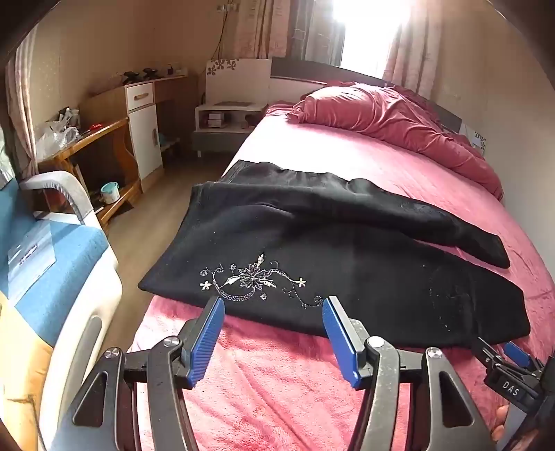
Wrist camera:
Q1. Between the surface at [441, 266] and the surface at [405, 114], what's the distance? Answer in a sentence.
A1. The estimated distance from the surface at [405, 114] to the surface at [441, 266] is 111 cm.

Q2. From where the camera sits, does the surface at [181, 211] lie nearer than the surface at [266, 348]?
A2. no

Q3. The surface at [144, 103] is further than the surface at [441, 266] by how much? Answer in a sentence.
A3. Behind the surface at [441, 266], at a greater camera distance, sits the surface at [144, 103], by 65 cm.

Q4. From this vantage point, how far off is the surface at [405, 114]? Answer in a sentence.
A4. Relative to the camera, the surface at [405, 114] sits at a depth of 91 cm.

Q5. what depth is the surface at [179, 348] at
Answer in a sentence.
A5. The scene depth at the surface at [179, 348] is 7 cm.

